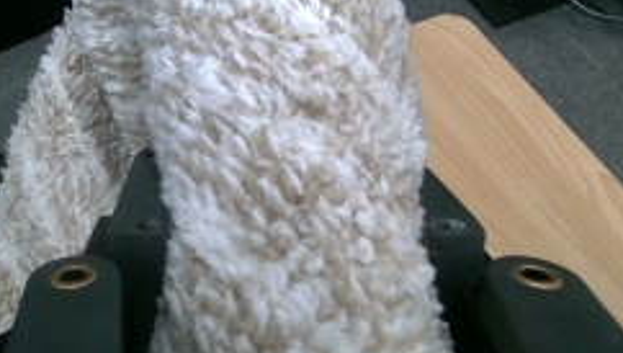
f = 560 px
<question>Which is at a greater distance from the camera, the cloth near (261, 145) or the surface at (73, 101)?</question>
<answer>The surface at (73, 101), I'd say.</answer>
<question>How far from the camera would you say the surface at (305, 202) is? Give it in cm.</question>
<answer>About 7.7 cm.</answer>
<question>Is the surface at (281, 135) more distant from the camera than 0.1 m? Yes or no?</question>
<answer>No.</answer>
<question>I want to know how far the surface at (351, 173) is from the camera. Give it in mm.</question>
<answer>That's 80 mm.</answer>
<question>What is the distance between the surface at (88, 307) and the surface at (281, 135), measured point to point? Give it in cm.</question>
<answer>Around 3.5 cm, point to point.</answer>
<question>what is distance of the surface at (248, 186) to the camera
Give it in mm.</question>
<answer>The camera is 78 mm from the surface at (248, 186).</answer>
